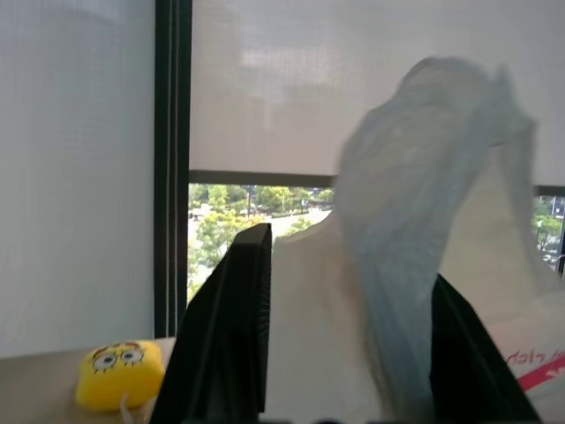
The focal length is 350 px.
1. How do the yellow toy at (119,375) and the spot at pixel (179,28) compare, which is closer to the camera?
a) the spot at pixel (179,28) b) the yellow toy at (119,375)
b)
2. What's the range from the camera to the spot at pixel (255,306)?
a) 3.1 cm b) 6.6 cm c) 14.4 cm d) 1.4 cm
b)
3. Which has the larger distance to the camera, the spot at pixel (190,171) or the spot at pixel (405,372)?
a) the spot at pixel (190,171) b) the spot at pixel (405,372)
a)
